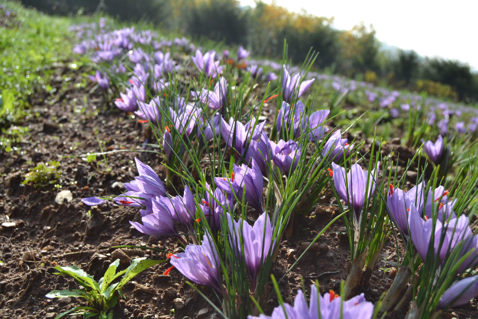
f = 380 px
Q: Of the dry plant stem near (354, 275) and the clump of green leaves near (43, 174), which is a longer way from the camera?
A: clump of green leaves
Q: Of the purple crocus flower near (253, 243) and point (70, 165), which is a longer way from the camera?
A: point (70, 165)
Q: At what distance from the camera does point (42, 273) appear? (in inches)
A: 14.9
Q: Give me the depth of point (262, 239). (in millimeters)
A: 259
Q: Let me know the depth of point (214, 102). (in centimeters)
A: 44.3
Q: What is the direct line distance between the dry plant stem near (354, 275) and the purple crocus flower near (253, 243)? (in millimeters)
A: 99
